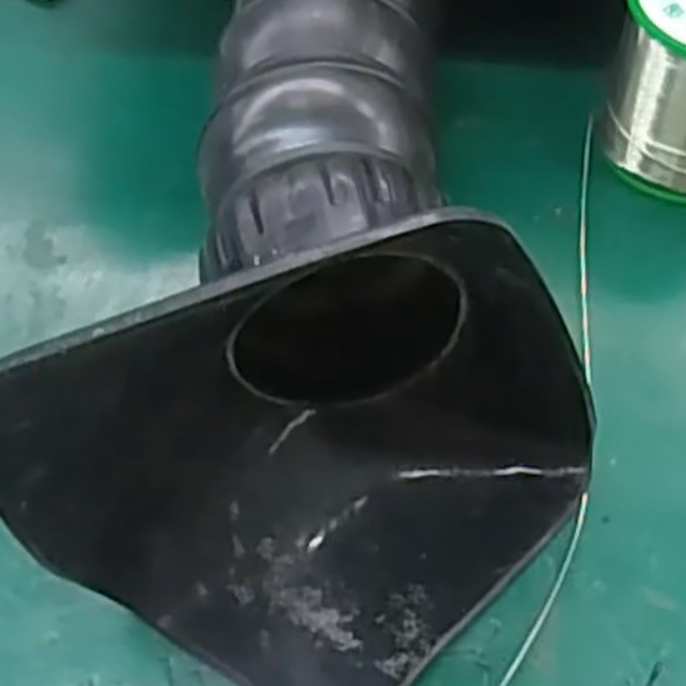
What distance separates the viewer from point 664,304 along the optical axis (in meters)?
0.341

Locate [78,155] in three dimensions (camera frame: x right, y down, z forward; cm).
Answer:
(-10.4, -7.4, 39.6)

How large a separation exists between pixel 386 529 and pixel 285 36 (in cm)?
15.9

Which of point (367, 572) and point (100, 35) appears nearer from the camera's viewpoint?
point (367, 572)

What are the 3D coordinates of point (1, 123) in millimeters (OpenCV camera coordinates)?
(-136, -88, 403)

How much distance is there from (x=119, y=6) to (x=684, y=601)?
33.8cm

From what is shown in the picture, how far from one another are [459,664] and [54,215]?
0.220 m

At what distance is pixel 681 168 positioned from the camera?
36.7 cm

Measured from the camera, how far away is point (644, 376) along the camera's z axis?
0.325 meters

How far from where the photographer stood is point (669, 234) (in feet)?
1.179

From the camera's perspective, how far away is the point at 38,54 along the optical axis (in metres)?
0.423

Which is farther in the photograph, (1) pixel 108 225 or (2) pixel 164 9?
(2) pixel 164 9

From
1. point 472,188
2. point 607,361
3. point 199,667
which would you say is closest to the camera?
point 199,667

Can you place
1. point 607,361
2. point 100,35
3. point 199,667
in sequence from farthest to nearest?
point 100,35 → point 607,361 → point 199,667

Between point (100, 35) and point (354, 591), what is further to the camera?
point (100, 35)

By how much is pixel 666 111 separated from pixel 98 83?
0.231m

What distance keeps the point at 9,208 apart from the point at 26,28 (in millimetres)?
101

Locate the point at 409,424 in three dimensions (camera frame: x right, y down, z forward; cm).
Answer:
(2.0, 2.5, 30.3)

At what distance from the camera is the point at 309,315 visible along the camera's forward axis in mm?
316

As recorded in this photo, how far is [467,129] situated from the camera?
387 mm

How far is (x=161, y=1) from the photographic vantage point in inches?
17.52

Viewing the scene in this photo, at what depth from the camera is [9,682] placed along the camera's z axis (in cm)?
28.6
